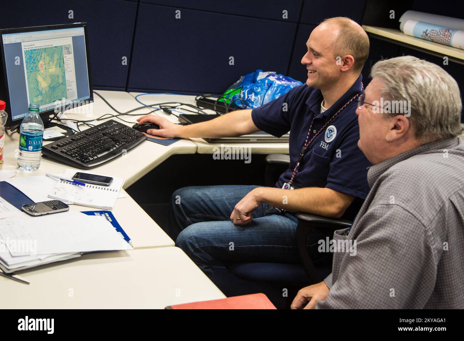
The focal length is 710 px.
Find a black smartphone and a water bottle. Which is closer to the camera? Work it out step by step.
Black smartphone: at (45, 207), depth ~ 192.1 cm
Water bottle: at (30, 140), depth ~ 211.4 cm
Compare the depths: 192.1 < 211.4
Closer: black smartphone
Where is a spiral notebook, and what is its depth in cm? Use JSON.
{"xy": [87, 192], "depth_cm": 206.6}
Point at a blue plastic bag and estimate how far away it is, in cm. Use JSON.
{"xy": [261, 87], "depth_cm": 301.9}
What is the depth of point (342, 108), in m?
2.337
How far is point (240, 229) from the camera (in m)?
2.312
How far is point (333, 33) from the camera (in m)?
2.359
